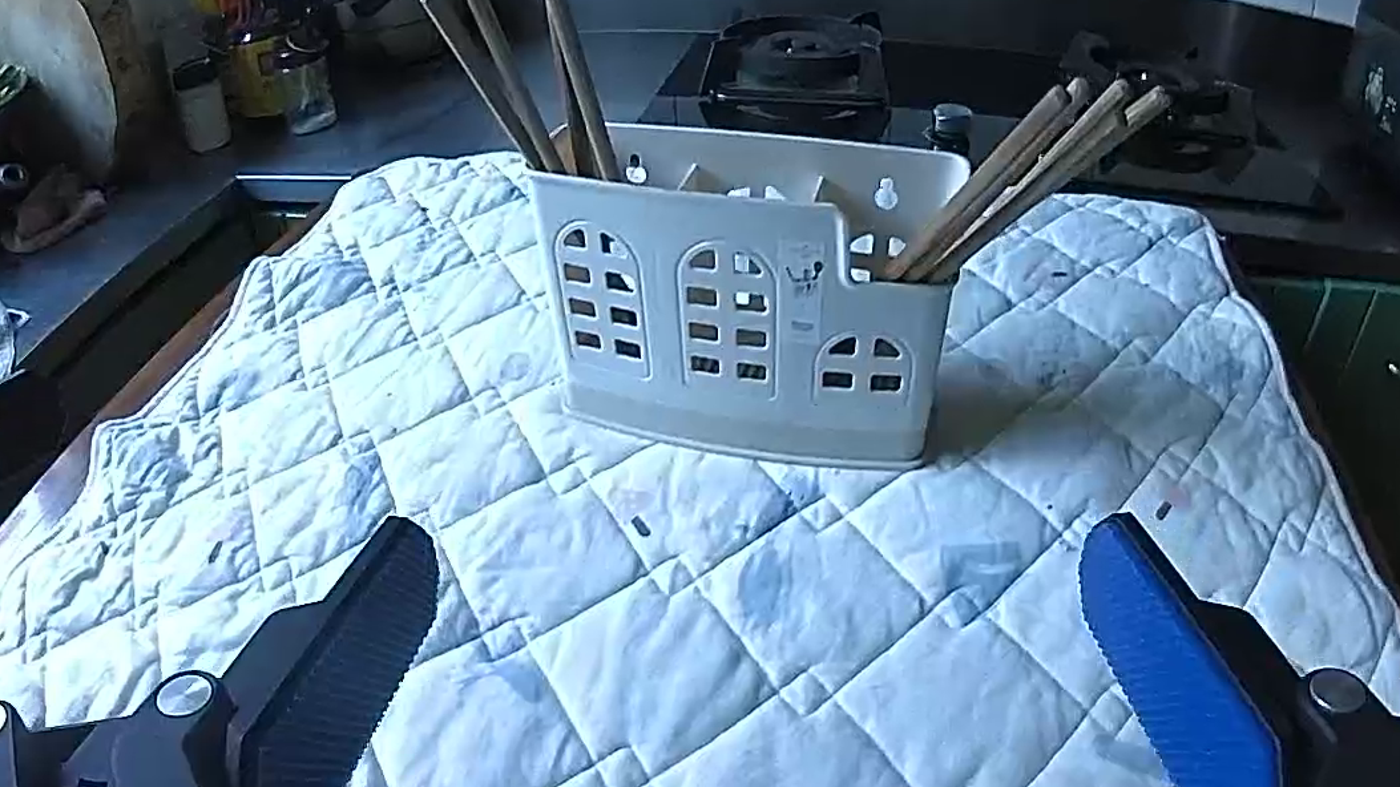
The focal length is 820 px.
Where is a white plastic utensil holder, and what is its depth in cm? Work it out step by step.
Location: (722, 307)
Opposite edges: (546, 274), (946, 314)
Span in pixels = sqrt((946 - 546)^2 + (314 - 274)^2) = 402 px
True span: about 18.3 cm
Distance = focal length * true span / span in pixels = 820 * 18.3 / 402 = 37.3 cm
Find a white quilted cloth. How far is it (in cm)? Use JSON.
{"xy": [751, 775], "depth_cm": 25.9}
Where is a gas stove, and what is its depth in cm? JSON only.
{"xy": [773, 73], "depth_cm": 86.4}
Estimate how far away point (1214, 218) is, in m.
0.669
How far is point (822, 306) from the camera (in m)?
0.348
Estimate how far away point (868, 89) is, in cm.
85.4
